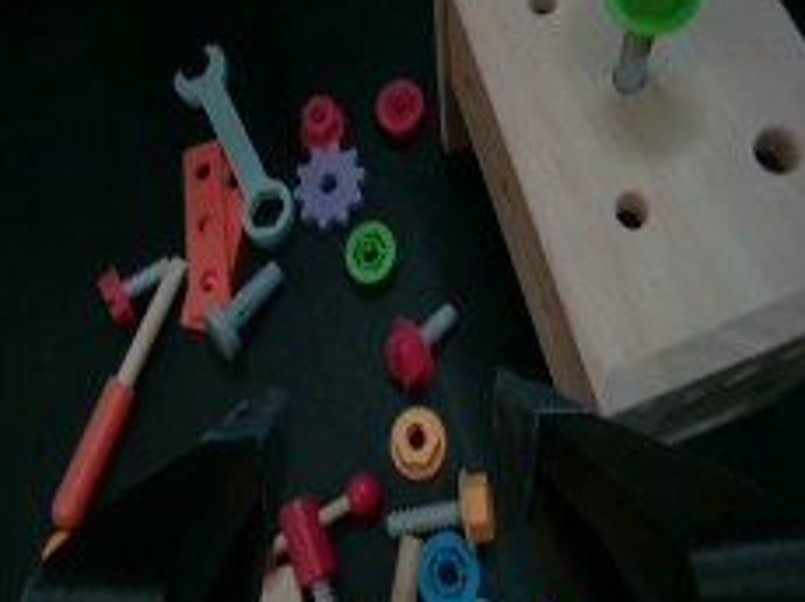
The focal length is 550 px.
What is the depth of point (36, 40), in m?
0.47
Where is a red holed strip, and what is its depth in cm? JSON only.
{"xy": [204, 197], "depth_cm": 38.3}
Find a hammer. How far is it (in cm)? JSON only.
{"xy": [106, 421], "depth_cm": 33.9}
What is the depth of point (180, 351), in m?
0.36
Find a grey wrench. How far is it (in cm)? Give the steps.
Location: (232, 141)
Endpoints: (201, 76), (281, 239)
Apparent size = sqrt((281 - 201)^2 + (239 - 76)^2) = 182 px
True size ≈ 12.5 cm
Distance = focal length * true size / apparent size = 550 * 12.5 / 182 = 37.8 cm
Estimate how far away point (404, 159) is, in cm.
37.6
